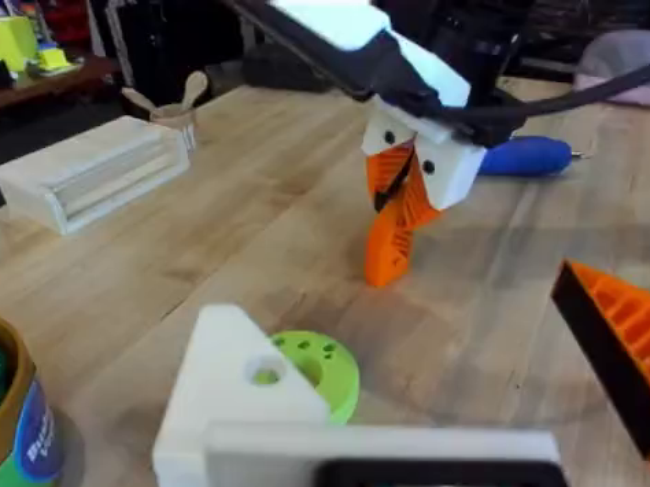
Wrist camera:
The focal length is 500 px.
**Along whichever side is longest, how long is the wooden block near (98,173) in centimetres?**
22.0 cm

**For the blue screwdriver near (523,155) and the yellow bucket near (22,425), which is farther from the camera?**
The blue screwdriver

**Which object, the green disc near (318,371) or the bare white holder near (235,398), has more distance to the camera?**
The green disc

